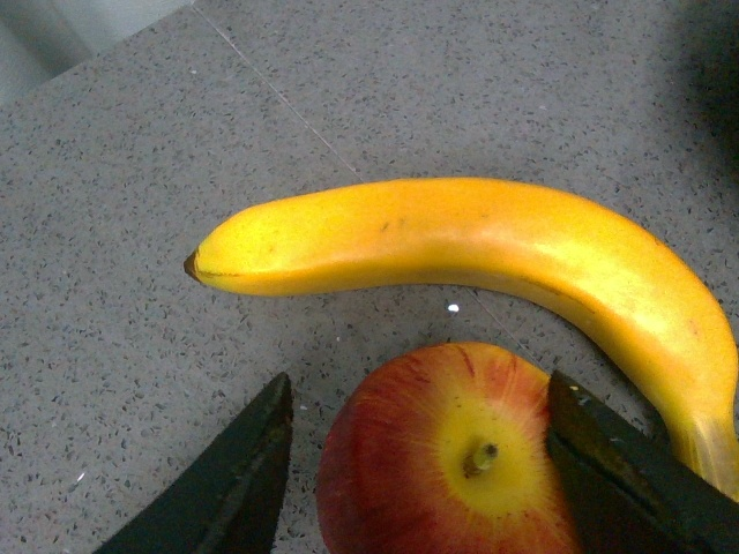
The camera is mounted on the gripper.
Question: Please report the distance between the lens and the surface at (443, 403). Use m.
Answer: 0.095

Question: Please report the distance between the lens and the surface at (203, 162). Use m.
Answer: 0.211

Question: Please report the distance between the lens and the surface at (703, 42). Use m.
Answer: 0.215

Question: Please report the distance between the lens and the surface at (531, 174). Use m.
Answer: 0.193

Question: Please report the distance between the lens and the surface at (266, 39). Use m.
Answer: 0.240

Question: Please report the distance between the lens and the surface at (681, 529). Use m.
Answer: 0.061

